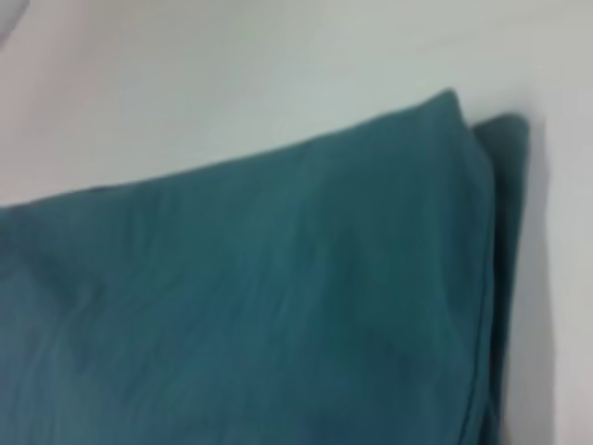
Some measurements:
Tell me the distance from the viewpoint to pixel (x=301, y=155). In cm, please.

36.8

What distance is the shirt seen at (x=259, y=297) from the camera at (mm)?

321

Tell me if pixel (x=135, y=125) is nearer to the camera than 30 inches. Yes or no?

Yes.

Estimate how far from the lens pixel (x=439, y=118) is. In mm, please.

315

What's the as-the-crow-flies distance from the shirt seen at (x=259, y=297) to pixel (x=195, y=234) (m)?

0.086

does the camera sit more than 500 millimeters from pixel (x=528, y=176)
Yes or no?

No.

